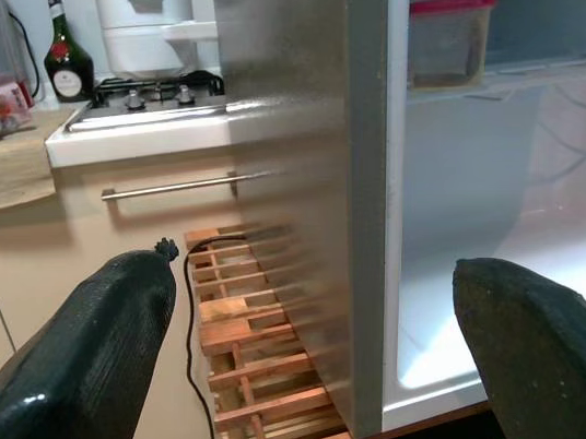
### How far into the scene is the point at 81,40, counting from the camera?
Around 1.003m

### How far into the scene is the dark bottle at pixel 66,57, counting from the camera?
Around 0.932m

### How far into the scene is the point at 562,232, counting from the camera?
Around 0.530m

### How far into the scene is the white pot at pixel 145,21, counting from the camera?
Around 0.837m

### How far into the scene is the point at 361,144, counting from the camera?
Around 0.243m

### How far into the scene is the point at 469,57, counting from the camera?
Around 0.356m

